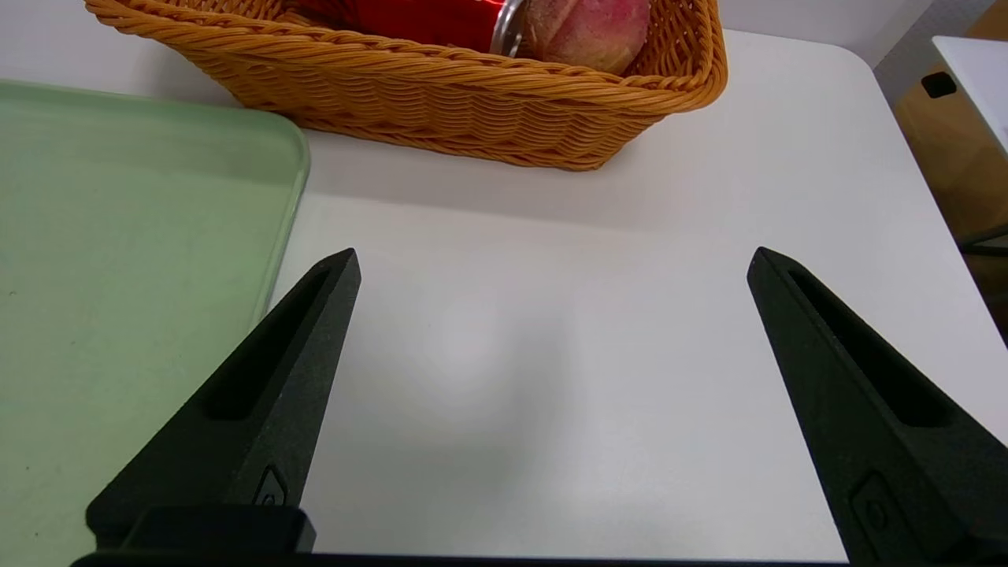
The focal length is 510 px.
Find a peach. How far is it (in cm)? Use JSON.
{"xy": [583, 32], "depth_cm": 28.3}
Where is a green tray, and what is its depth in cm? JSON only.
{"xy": [152, 186], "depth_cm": 27.9}
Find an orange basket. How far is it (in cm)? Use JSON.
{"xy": [460, 101], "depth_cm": 26.1}
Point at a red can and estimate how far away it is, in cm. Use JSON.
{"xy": [477, 24], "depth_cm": 29.8}
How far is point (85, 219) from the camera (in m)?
0.263
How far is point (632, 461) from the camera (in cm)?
23.5
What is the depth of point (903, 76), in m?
1.211
